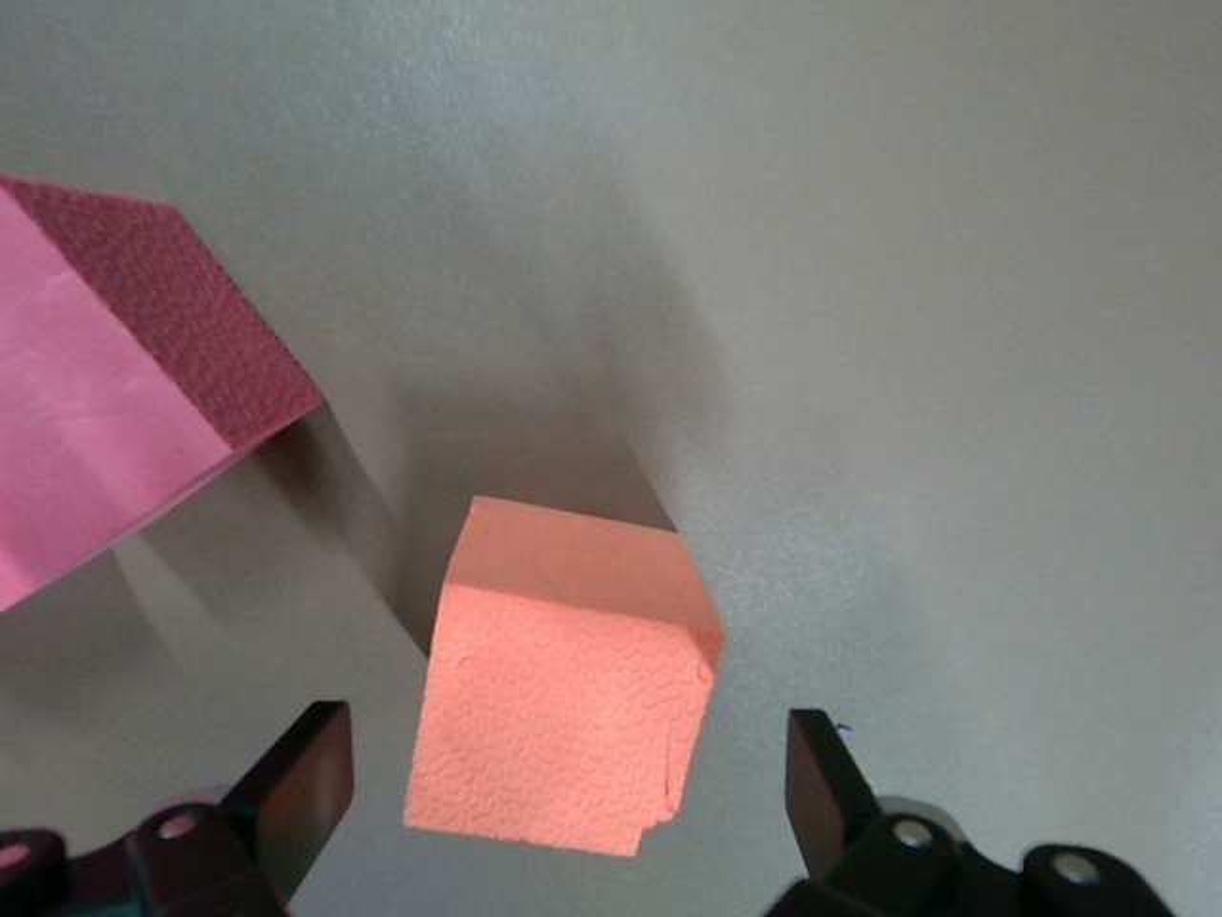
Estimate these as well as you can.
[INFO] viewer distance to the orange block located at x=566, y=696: 154 mm
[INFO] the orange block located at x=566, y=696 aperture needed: 58 mm
